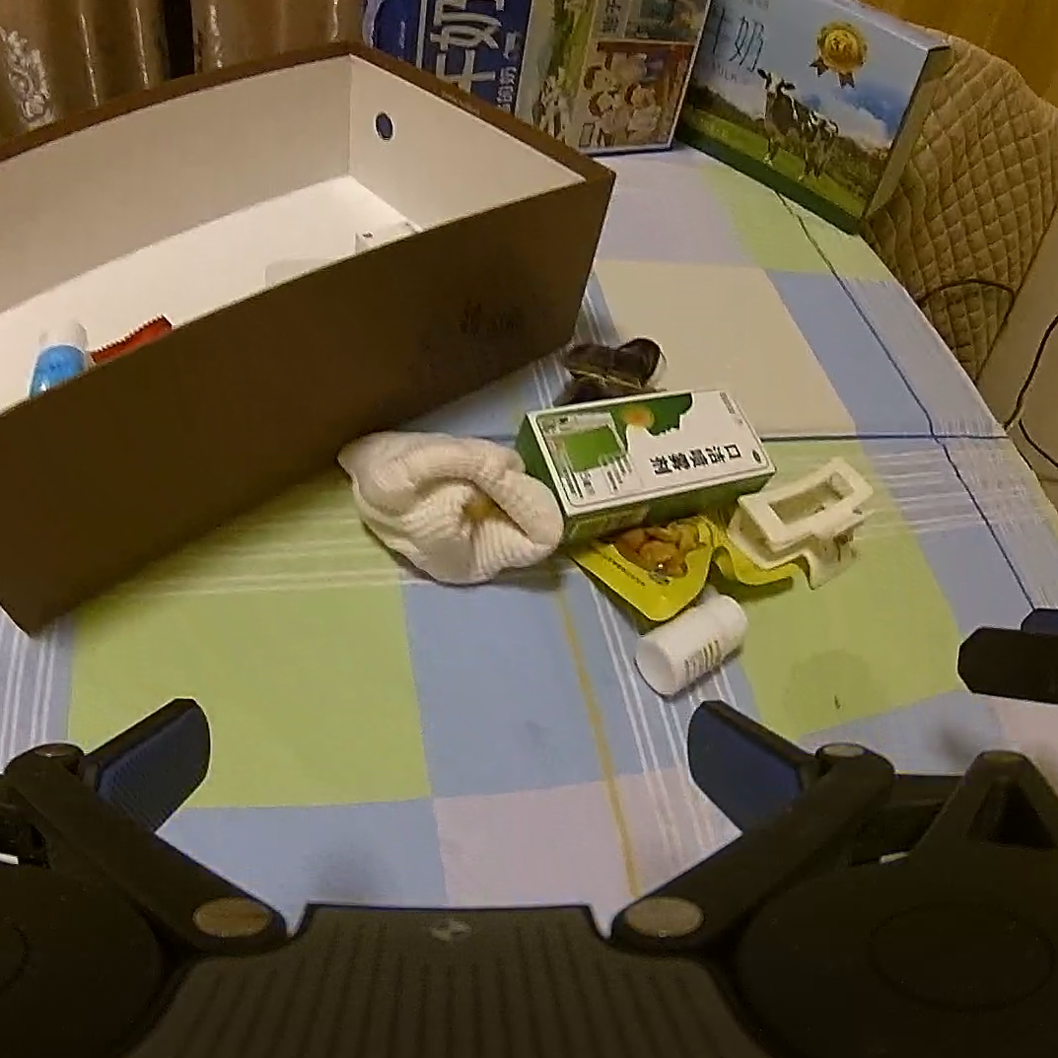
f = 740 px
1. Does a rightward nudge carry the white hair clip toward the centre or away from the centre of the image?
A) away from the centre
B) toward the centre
A)
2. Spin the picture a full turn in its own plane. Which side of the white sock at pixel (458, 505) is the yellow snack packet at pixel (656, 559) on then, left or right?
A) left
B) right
B)
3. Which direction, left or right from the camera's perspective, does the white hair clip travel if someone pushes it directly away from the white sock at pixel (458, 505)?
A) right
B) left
A)
